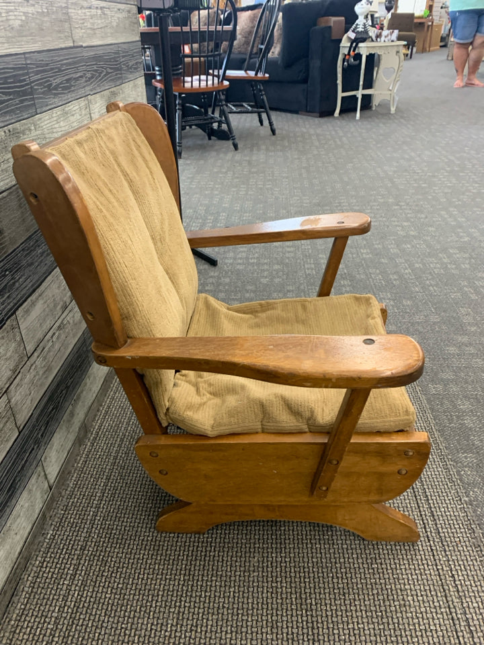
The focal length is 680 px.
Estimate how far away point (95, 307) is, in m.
1.118
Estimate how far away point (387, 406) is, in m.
1.275
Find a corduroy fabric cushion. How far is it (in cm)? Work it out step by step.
Pixel: (135, 233)
Edge pixels: (103, 120), (165, 421)
Apparent span = √((165 - 103)² + (421 - 120)²) = 307 px
Real span ≈ 58.4 cm
Distance = focal length × real span / apparent span = 680 × 58.4 / 307 = 129.4 cm
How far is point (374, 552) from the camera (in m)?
1.412
